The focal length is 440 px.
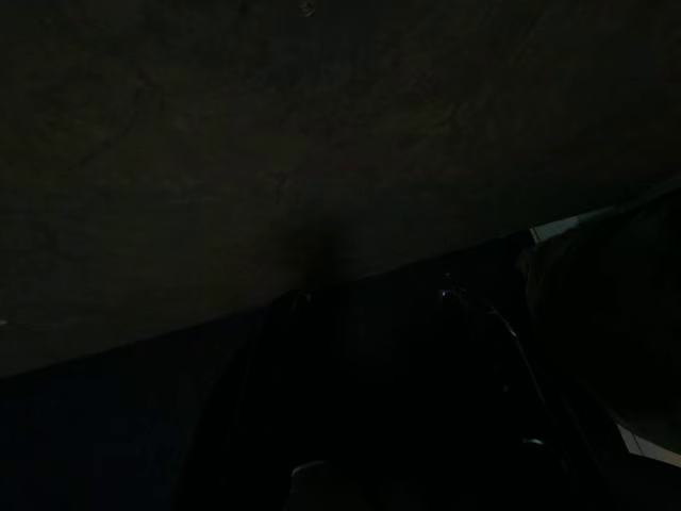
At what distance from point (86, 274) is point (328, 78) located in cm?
25.1

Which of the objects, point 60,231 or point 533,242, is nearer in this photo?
point 60,231

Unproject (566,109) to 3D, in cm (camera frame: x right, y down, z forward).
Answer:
(17.8, -11.6, 34.2)

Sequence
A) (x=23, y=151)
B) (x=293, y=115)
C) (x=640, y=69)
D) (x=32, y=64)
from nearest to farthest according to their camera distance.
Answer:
(x=32, y=64), (x=23, y=151), (x=293, y=115), (x=640, y=69)

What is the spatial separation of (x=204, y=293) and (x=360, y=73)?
34.7cm

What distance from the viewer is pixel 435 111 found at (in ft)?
0.926

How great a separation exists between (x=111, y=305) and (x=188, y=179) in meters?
0.233

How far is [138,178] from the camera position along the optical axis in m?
0.245

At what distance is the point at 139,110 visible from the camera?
19.7cm

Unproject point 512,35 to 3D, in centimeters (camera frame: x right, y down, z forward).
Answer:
(9.3, -12.1, 23.6)

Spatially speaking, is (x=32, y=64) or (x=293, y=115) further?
(x=293, y=115)

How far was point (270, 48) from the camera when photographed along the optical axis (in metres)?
0.190

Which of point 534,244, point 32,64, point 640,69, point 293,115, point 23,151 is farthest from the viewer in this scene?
point 534,244

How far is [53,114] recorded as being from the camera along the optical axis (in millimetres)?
182

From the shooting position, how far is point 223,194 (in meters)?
0.289

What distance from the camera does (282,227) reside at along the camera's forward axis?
37.5 centimetres

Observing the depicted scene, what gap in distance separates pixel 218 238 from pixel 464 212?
310mm

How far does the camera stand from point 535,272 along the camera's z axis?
2.778ft

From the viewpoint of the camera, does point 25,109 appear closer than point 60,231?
Yes

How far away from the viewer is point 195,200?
0.936 ft

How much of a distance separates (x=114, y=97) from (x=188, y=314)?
1.434 ft

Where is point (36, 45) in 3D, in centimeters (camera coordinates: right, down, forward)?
(-10.9, -7.5, 15.3)

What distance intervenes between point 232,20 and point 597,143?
421mm
